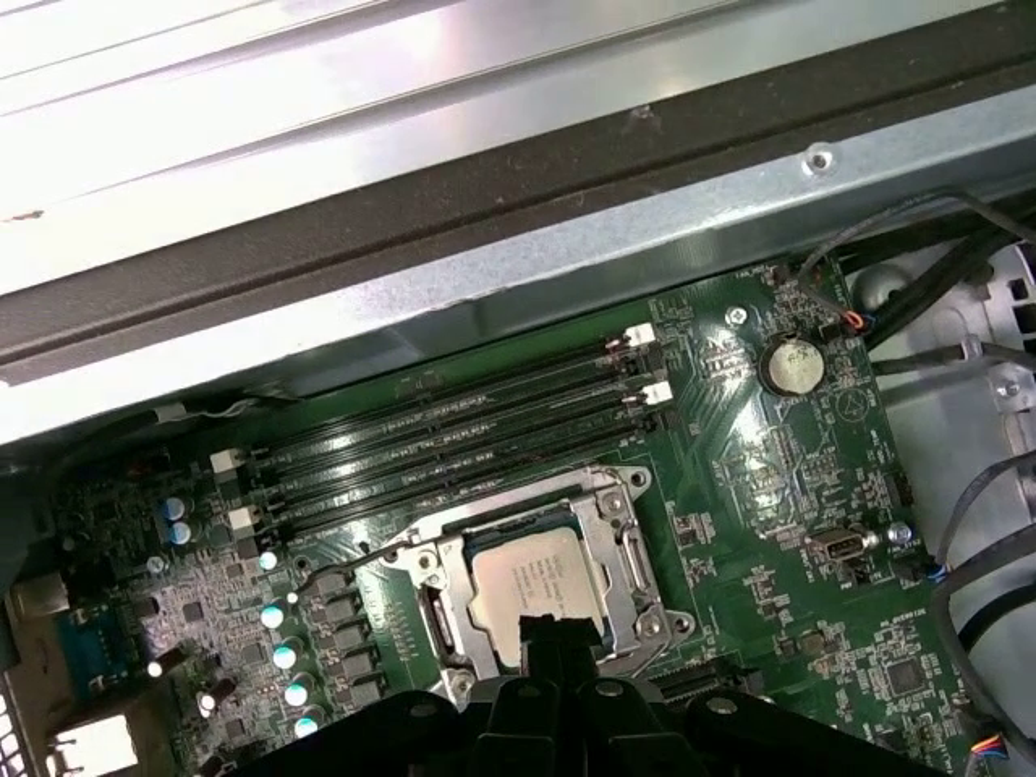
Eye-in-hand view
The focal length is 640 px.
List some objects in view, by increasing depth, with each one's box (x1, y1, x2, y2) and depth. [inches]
black cable: [929, 524, 1036, 766], 7.3 in
black cable: [796, 189, 1036, 317], 8.4 in
silver CPU processor: [384, 466, 693, 703], 8.8 in
green motherboard: [55, 264, 968, 774], 9.3 in
black cable: [958, 583, 1036, 652], 9.4 in
black cable: [864, 230, 1017, 350], 9.6 in
black cable: [871, 343, 1036, 376], 9.9 in

